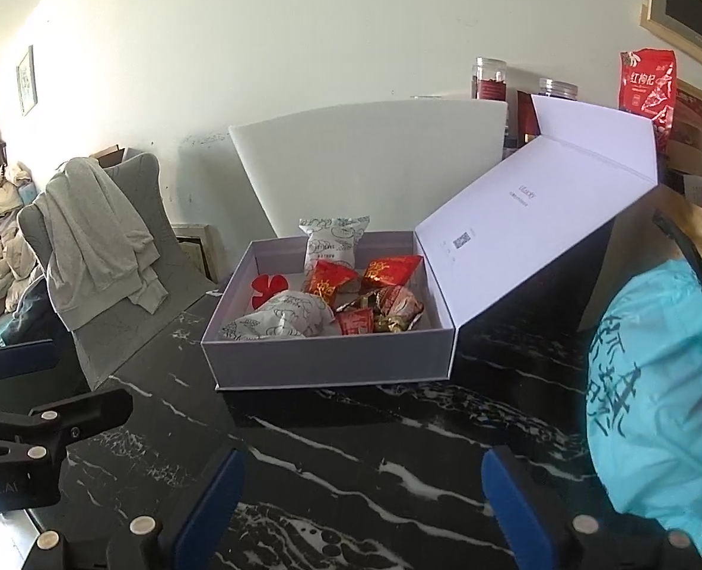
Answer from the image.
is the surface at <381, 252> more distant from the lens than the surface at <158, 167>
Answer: No
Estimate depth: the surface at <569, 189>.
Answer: About 29.5 cm
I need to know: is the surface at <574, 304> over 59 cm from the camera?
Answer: No
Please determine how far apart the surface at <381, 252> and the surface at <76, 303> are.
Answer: About 75.6 cm
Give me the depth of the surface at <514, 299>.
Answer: About 43.3 cm
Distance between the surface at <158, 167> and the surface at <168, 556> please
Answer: About 110.0 cm
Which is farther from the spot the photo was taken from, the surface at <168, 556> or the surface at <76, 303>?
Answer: The surface at <76, 303>
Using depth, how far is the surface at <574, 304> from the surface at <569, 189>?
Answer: About 14.9 cm
